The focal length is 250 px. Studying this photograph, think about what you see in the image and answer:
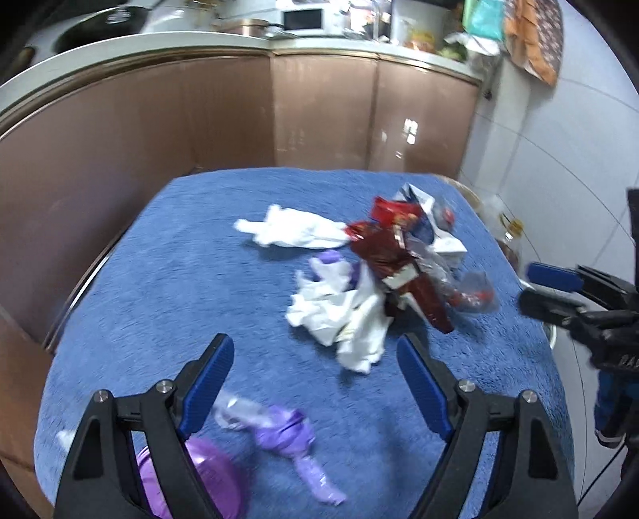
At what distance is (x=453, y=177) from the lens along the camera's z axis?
1016mm

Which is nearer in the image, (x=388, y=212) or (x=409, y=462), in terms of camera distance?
(x=409, y=462)

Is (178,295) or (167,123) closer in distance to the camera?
(178,295)

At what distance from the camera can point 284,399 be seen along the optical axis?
0.171m

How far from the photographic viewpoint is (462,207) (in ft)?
1.213

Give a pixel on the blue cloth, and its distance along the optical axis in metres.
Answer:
[167, 288], 0.241 metres

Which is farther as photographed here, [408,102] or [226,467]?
[408,102]

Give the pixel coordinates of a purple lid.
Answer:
(216,482)

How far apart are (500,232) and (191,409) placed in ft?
2.983

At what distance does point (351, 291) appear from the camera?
18.7cm

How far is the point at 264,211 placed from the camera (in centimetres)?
33.7

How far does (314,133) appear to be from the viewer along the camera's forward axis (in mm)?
1016

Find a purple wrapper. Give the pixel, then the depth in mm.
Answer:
[291,439], 126 mm

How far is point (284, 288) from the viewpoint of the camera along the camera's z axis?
24.6 centimetres

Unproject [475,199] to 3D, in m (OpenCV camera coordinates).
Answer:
(0.647, -0.284, 0.820)

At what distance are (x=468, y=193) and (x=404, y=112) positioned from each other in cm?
44.3

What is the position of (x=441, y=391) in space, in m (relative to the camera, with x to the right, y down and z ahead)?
(0.044, 0.043, 0.071)

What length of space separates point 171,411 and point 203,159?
697 millimetres

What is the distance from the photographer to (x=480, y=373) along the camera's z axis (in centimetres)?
17.8

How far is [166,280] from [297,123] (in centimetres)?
101.0
